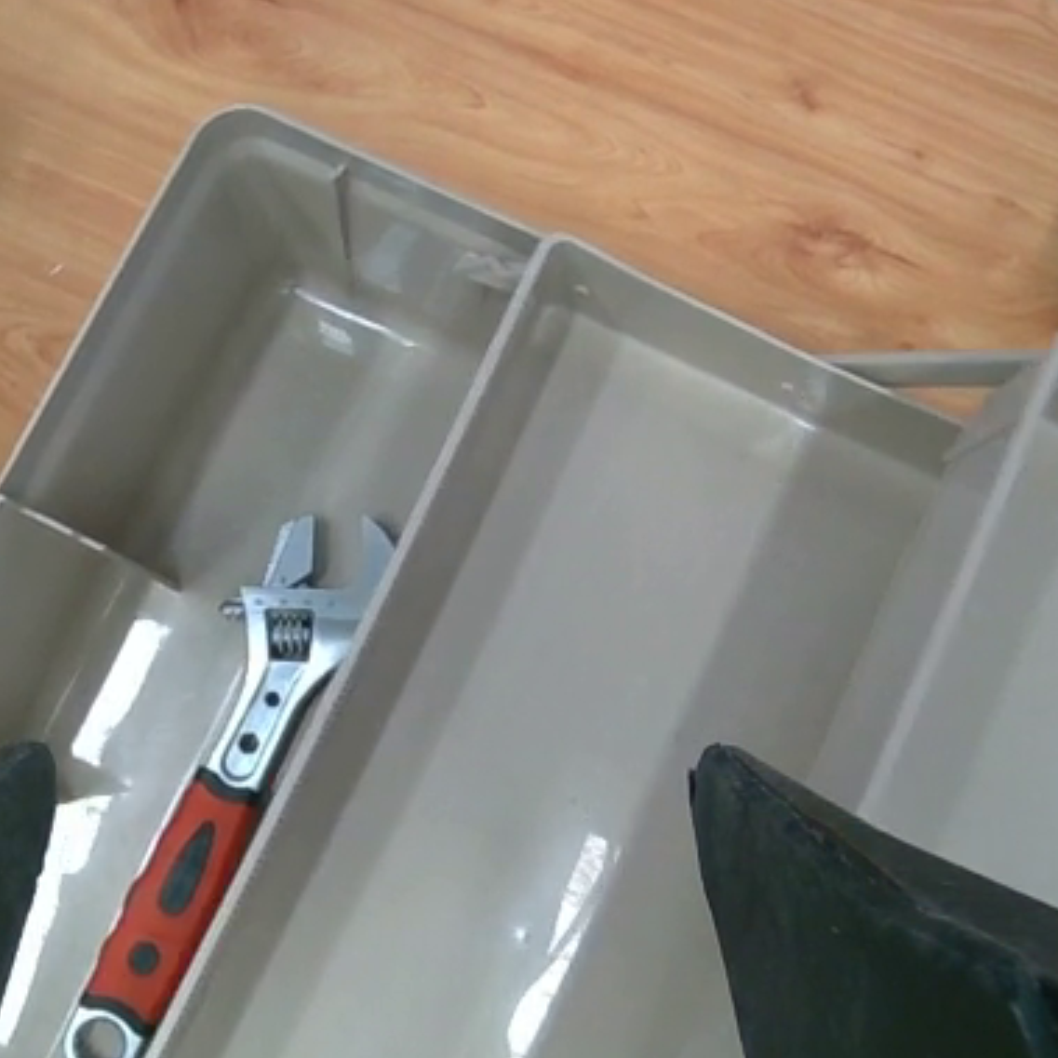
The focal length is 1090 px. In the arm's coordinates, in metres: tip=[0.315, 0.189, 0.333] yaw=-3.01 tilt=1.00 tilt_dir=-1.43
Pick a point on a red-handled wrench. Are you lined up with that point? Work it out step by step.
Red-handled wrench: at (297, 623)
Where the gripper would land if it went straight down: (403, 774)
Gap right in the picture ≈ -0.046 m
Gap up in the picture ≈ 0.062 m
Picture right, in the arm's axes = (cos(yaw), sin(yaw)) = (cos(-3.01), sin(-3.01)) = (-0.991, -0.131)
Picture up, in the arm's axes = (-sin(yaw), cos(yaw)) = (0.131, -0.991)
Move = gap right × picture right + gap up × picture up = -0.046 × (-0.991, -0.131) + 0.062 × (0.131, -0.991) = (0.054, -0.055) m
Target = tip + move = (0.315, 0.189) + (0.054, -0.055) = (0.369, 0.134) m
Length of the move = √(0.054² + (-0.055)²) = 0.077 m
Lined up (within 0.02 m)? 0.077 ≥ 0.02, so no
